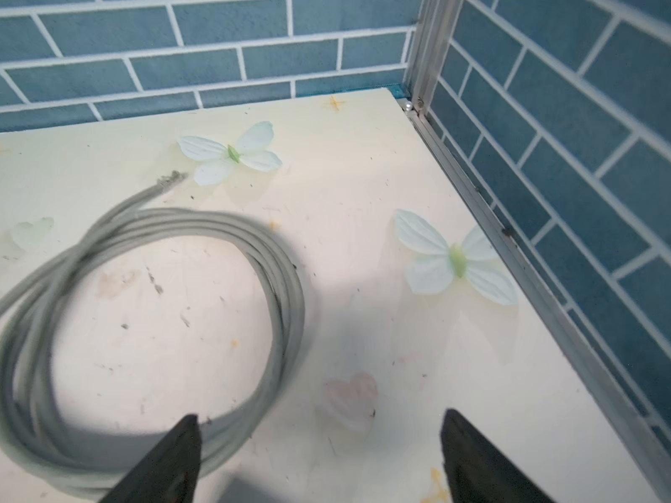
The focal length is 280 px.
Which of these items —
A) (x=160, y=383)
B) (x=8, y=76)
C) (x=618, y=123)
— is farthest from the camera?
(x=8, y=76)

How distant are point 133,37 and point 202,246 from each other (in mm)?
242

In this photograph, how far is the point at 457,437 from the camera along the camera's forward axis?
0.267 ft

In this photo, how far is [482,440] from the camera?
0.079 metres

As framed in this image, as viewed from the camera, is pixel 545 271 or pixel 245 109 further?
pixel 245 109

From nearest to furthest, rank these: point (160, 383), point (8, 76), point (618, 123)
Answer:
1. point (160, 383)
2. point (618, 123)
3. point (8, 76)

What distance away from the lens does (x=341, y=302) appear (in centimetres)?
22.1

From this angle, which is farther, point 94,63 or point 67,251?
point 94,63

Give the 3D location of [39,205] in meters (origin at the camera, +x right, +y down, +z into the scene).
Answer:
(-0.280, -0.040, 0.250)

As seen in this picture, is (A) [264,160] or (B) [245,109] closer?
(A) [264,160]

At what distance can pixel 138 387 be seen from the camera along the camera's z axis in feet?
0.569

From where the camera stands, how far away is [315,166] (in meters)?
0.306

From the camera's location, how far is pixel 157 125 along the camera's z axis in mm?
326

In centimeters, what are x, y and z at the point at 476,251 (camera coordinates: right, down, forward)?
(12.2, 0.1, 26.0)

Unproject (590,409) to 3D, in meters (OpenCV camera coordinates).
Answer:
(0.169, 0.098, 0.196)

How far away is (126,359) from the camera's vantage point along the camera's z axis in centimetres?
18.2

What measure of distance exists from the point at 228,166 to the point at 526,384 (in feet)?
1.020

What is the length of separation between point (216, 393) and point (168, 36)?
1.143 feet

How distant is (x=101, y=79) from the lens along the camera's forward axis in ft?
1.041

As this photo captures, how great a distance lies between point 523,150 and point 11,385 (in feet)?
1.473

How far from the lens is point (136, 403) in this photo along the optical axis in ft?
0.553

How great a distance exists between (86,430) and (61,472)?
1.01 inches

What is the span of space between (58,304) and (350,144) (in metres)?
0.303
